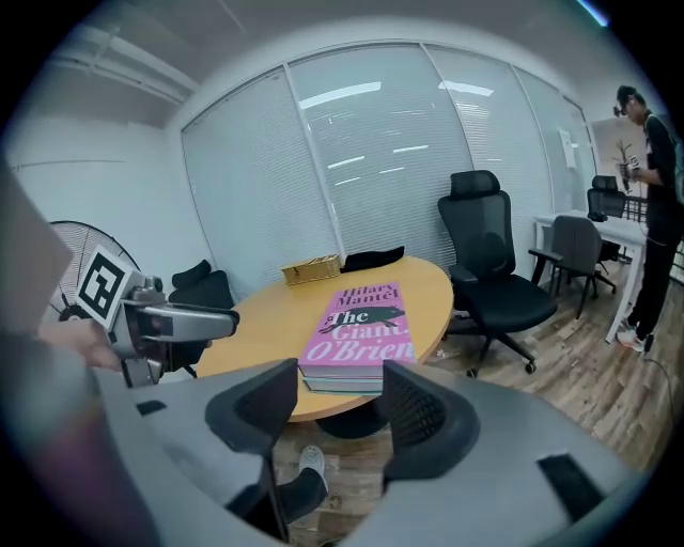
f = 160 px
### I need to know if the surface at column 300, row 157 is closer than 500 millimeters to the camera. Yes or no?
no

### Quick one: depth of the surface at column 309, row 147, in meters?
about 0.853 meters

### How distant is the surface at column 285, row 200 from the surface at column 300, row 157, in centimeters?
about 29.7 centimeters

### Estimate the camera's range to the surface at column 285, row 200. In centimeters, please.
about 97.7 centimeters

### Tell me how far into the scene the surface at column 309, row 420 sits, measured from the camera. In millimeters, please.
about 195 millimeters

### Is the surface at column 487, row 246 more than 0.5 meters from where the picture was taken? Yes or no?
yes

